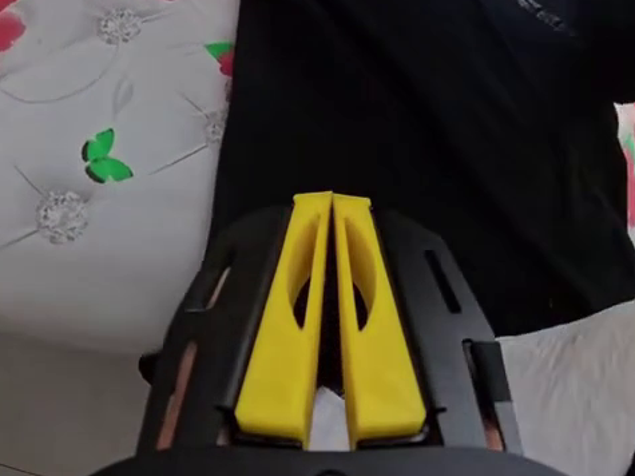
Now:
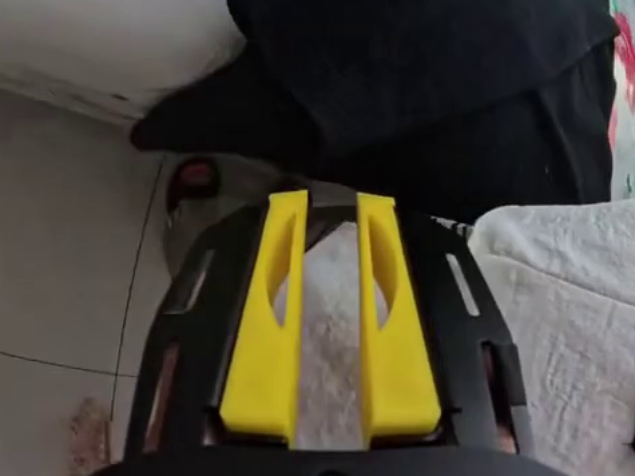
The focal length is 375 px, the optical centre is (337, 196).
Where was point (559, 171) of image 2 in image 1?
[566, 297]
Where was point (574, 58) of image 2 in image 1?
[566, 165]
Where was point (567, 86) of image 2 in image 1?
[561, 204]
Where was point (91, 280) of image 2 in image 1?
hidden
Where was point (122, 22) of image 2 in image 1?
[102, 320]
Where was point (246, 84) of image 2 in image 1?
hidden
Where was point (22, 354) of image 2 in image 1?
out of view
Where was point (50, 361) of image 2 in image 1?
out of view
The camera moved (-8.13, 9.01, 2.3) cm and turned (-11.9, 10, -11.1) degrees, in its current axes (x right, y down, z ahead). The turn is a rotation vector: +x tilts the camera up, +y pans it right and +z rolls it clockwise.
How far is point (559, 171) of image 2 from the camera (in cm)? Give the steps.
In image 1: (566, 297)
Lens distortion: too large to triangulate
Depth by eye ≈ 34.7 cm
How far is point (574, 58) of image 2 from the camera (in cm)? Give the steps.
In image 1: (566, 165)
Lens distortion: too large to triangulate
Depth by eye ≈ 36.1 cm
